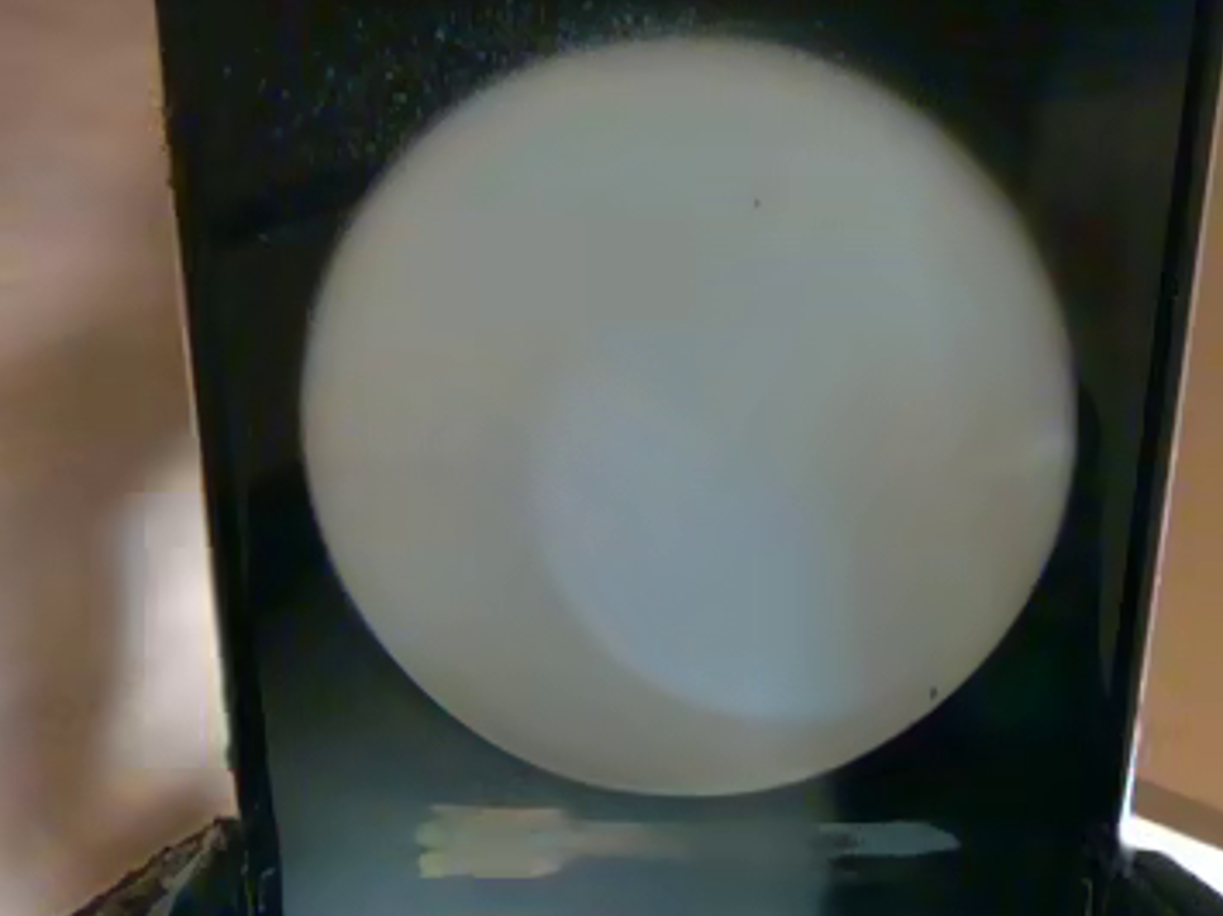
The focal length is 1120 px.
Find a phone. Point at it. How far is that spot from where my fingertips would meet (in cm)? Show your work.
Where the fingertips would meet: pixel (688, 903), depth: about 9.5 cm
Phone: pixel (694, 435), depth: about 7.9 cm
Forward = object depth - fingertip depth = 7.9 - 9.5 = -1.6 cm
Right of the fingertips: about 0.1 cm
Down from the fingertips: about -3.9 cm
Distance = sqrt(forward^2 + right^2 + down^2) = sqrt((-1.6)^2 + 0.1^2 + (-3.9)^2) = 4.2 cm
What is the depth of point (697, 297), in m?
0.08
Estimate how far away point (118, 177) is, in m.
0.27
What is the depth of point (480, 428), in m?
0.08
